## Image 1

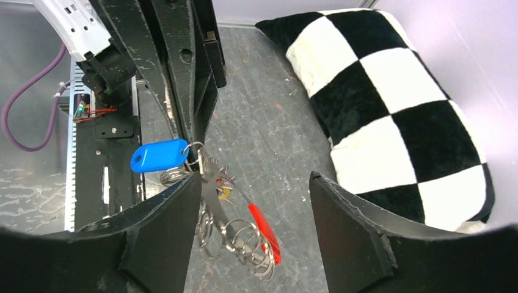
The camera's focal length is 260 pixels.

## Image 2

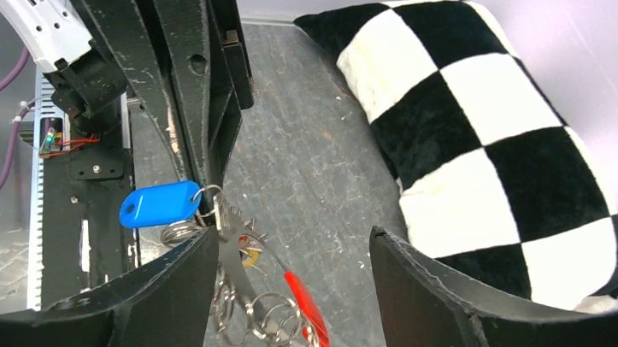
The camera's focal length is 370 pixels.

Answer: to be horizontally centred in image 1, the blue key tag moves right.
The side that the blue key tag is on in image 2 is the left.
